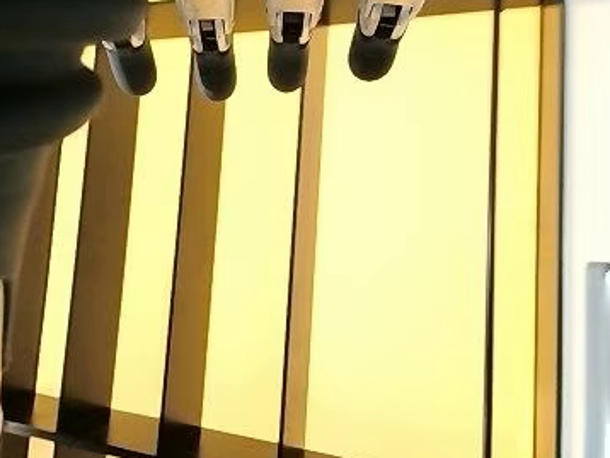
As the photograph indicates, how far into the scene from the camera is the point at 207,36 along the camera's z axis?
14.7 centimetres

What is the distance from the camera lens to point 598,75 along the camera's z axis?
0.375m

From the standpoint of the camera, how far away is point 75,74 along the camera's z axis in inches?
2.00

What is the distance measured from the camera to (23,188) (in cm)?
5.1

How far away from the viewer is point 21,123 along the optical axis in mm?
46
